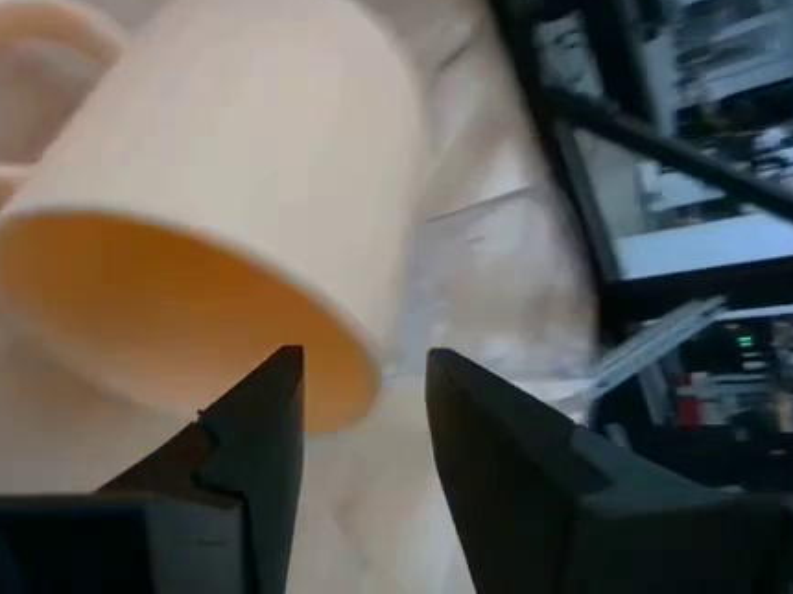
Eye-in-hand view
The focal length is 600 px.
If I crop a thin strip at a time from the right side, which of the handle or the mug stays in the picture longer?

the handle

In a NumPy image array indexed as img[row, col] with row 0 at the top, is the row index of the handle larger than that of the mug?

no

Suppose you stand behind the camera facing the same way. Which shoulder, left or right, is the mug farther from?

right

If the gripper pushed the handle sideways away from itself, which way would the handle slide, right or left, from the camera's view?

left

